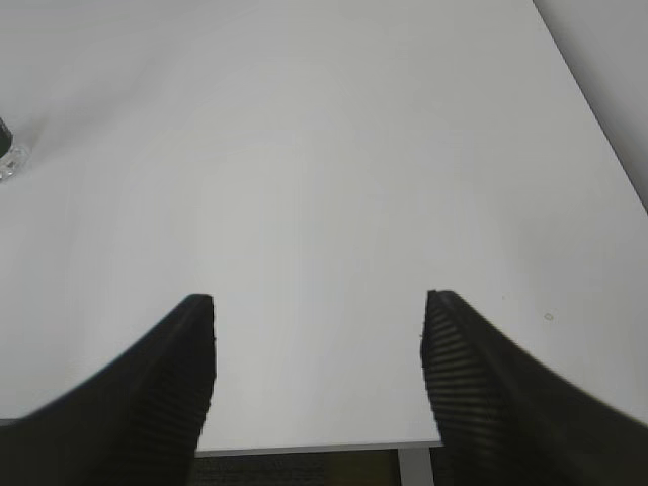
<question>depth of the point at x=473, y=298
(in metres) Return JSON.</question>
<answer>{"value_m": 0.383}</answer>
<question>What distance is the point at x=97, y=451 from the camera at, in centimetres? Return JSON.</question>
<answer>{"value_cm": 6.2}</answer>
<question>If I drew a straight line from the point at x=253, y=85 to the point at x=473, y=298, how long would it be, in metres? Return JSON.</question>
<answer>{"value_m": 0.319}</answer>
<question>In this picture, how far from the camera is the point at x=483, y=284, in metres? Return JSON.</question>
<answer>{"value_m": 0.390}</answer>
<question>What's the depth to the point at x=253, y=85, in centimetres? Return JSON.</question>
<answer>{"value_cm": 53.4}</answer>
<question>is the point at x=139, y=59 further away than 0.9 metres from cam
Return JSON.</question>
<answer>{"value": false}</answer>
